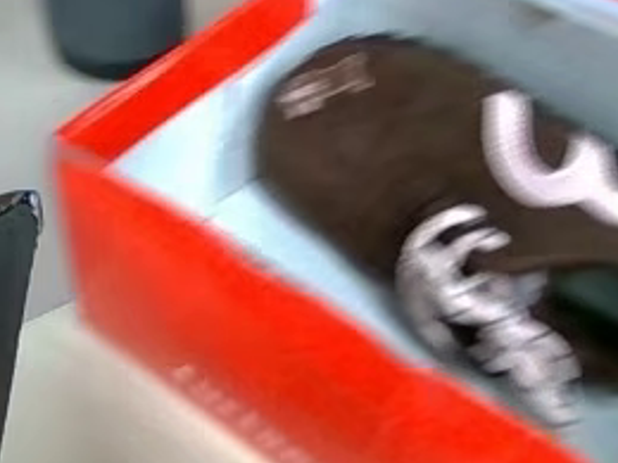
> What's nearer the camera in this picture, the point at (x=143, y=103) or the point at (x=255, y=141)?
The point at (x=143, y=103)
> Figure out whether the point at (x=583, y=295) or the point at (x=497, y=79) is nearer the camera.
The point at (x=583, y=295)
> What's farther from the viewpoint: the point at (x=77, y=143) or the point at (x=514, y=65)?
The point at (x=514, y=65)
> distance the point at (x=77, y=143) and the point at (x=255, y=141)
About 8.8 cm
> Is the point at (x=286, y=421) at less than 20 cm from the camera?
No
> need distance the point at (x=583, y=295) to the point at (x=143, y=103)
About 14.5 cm
